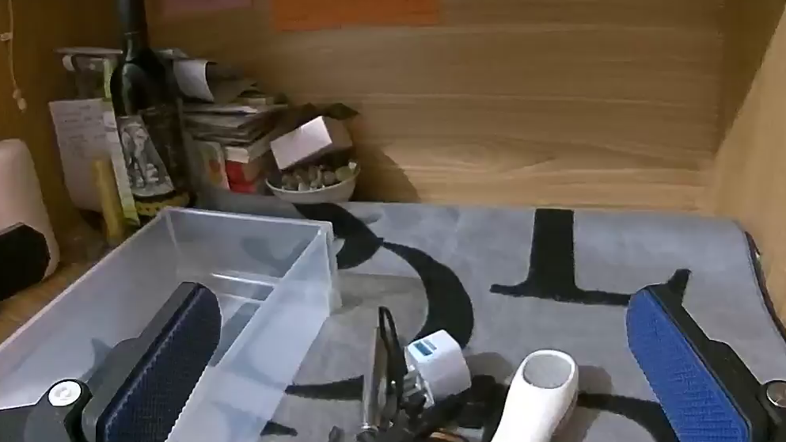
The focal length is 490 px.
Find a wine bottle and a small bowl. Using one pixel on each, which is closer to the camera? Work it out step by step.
Wine bottle: pixel (146, 106), depth ≈ 43.7 cm
Small bowl: pixel (339, 192), depth ≈ 53.5 cm
Compare the depths: 43.7 < 53.5
Answer: wine bottle
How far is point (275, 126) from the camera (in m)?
0.534
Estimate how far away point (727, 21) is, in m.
0.442
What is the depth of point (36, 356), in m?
0.235
